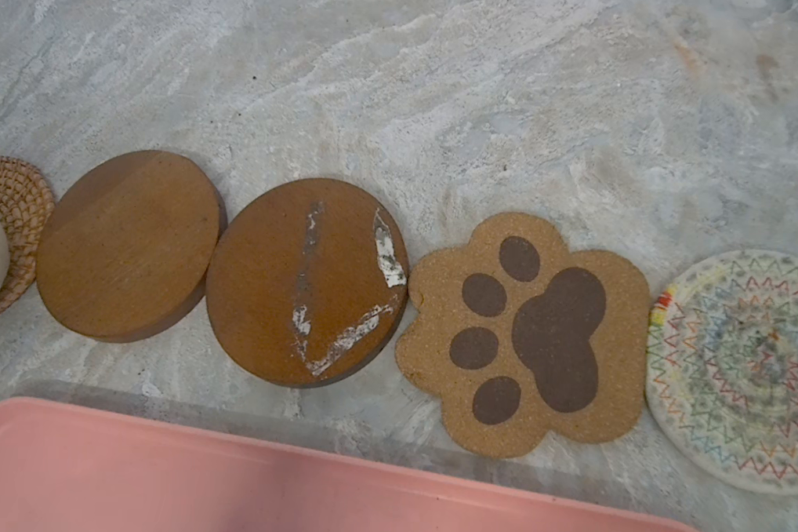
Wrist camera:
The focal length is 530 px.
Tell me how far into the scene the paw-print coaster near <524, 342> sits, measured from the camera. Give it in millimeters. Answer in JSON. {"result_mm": 267}
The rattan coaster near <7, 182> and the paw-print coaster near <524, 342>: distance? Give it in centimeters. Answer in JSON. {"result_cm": 33.7}
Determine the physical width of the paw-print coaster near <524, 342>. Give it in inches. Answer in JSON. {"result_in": 4.7}
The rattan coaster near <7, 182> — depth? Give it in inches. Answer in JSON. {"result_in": 13.2}
